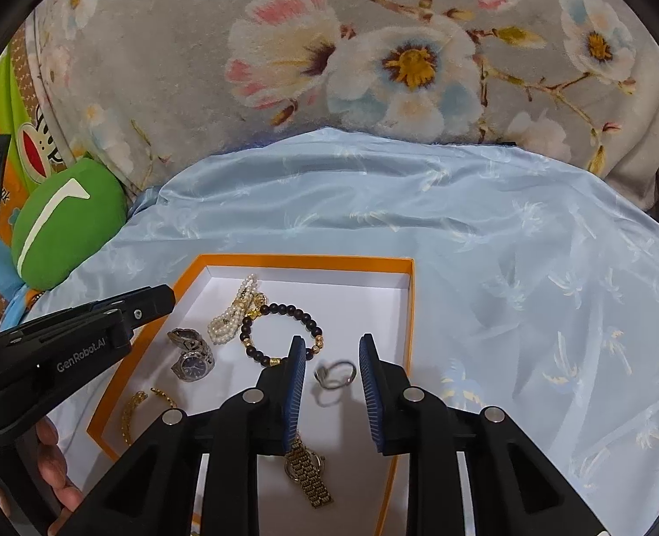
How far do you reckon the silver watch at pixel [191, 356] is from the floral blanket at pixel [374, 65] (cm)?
37.9 cm
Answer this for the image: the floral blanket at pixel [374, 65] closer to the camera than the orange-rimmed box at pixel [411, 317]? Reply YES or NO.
NO
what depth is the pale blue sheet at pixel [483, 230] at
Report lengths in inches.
9.4 in
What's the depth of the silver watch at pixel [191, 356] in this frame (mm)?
172 mm
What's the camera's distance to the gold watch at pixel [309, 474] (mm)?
114 mm
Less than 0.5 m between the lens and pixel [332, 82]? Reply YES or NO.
YES
